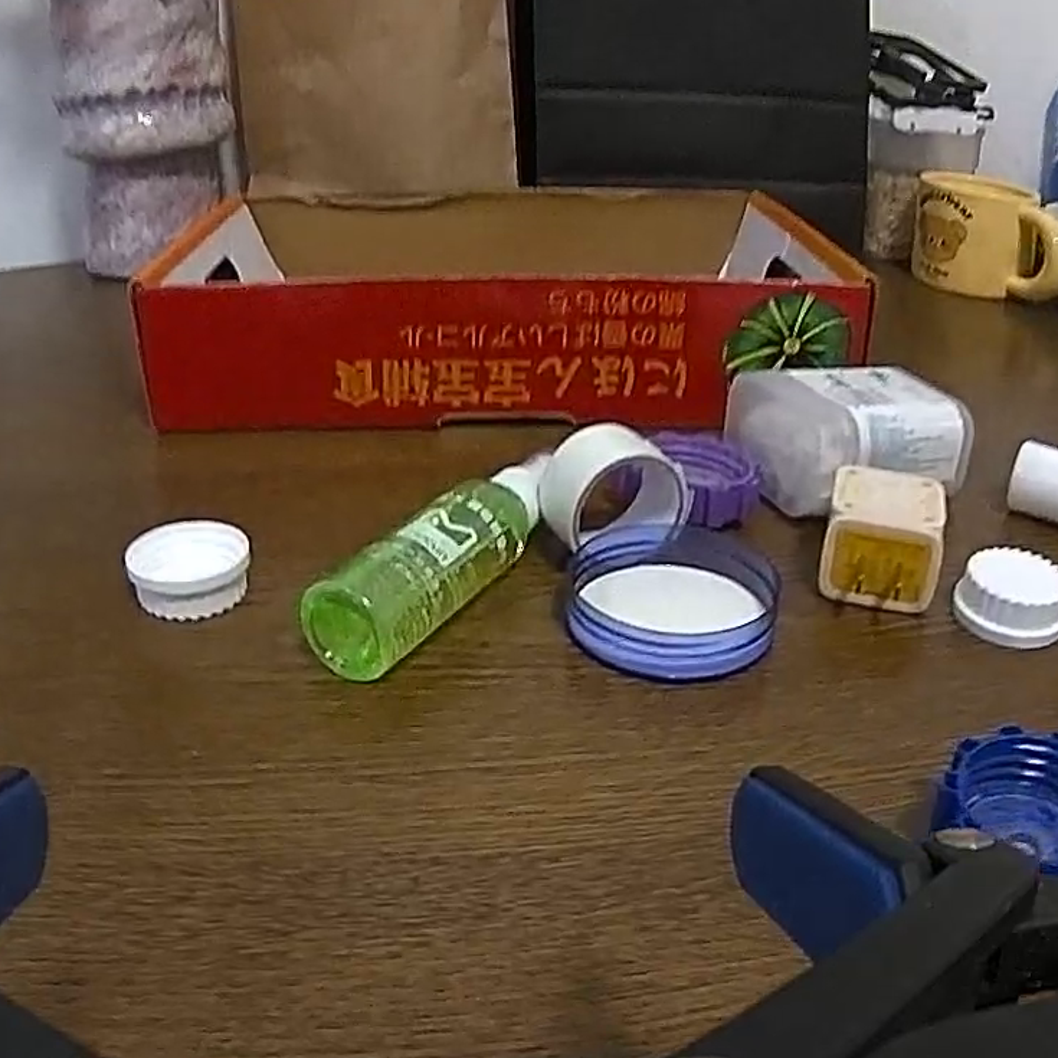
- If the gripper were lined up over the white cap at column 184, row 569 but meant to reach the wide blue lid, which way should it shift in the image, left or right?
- right
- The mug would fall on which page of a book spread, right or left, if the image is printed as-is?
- right
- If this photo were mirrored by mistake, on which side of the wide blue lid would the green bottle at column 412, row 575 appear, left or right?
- right
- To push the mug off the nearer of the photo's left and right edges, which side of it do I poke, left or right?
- left
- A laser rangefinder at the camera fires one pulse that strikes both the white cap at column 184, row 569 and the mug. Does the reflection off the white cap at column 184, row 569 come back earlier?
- yes
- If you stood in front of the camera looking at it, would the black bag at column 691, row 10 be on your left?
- yes
